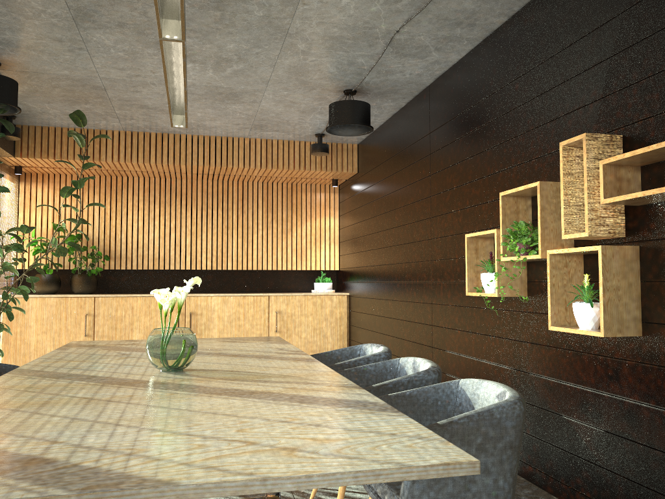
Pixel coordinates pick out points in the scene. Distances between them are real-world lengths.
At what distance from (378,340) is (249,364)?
413cm

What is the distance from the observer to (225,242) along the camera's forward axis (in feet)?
30.1

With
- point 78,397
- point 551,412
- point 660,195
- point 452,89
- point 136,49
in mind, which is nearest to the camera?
point 78,397

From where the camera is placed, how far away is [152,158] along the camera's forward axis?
787 cm

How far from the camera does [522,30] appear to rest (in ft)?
14.1

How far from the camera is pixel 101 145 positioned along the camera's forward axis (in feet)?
25.4

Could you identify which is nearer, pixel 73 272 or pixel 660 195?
pixel 660 195

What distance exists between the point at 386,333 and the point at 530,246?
3631mm

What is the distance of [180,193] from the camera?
924 centimetres

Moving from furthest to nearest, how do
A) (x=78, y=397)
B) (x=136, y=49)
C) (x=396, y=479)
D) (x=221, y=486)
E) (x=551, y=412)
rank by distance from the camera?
(x=136, y=49) → (x=551, y=412) → (x=78, y=397) → (x=396, y=479) → (x=221, y=486)

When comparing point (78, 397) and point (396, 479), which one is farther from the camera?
point (78, 397)

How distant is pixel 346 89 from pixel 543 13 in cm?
249

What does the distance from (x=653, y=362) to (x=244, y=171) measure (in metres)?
6.39

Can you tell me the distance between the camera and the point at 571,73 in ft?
12.3

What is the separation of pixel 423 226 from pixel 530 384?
2.35 metres

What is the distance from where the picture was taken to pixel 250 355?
13.1ft

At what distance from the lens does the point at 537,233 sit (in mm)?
3812

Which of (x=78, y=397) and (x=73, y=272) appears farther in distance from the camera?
(x=73, y=272)

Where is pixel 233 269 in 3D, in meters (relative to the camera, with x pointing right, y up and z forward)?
(-1.58, -0.32, 9.17)

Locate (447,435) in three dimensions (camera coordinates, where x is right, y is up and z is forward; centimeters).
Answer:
(48, -77, 239)

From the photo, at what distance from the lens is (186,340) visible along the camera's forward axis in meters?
3.26

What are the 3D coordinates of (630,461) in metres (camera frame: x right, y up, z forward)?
(1.66, -1.18, 3.20)

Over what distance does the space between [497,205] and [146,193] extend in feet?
19.8
